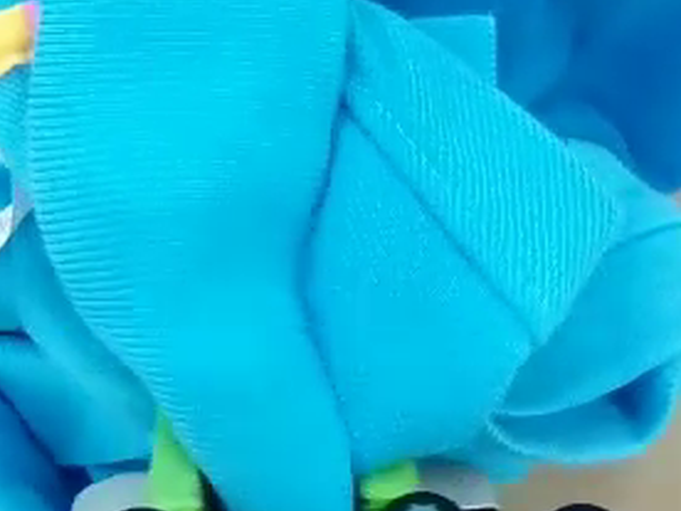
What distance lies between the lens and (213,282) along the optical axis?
10.6 centimetres

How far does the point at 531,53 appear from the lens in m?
0.156

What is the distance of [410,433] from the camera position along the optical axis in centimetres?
11.8

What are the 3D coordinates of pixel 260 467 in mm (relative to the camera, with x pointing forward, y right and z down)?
(113, -10, 27)

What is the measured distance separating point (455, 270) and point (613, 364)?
0.035m

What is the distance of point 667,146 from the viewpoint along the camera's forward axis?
0.187 m

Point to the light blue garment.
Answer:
(206, 193)

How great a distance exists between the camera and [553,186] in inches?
4.39

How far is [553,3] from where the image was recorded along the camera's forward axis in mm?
155

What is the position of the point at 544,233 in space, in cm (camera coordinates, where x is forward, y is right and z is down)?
(11.2, 2.6, -0.3)

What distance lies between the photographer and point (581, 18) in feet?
0.524

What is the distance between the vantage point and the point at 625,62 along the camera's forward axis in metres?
0.172
